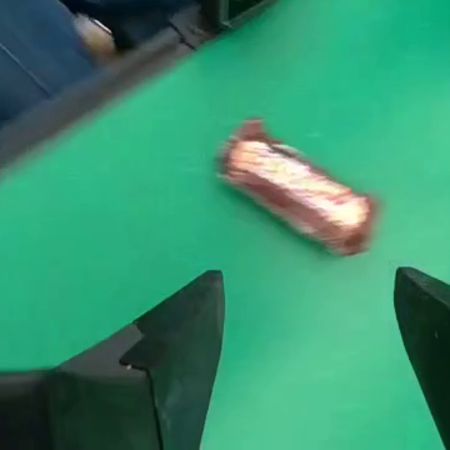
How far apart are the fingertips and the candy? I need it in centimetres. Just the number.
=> 11.8
